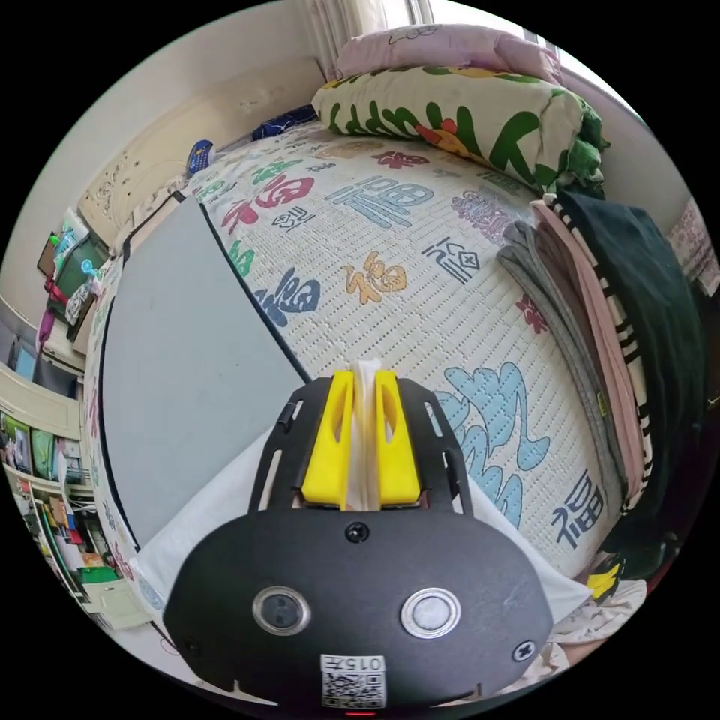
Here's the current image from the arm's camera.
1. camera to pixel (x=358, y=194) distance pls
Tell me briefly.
Estimated at 32cm.
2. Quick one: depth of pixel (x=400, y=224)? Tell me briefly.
Roughly 28cm from the viewpoint.
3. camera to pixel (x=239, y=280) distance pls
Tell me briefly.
26cm.
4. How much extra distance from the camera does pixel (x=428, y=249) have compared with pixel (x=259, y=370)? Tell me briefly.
6cm.
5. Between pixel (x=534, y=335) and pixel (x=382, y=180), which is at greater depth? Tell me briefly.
Looks like pixel (x=382, y=180).
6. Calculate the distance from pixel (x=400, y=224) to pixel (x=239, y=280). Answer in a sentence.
They're about 25cm apart.
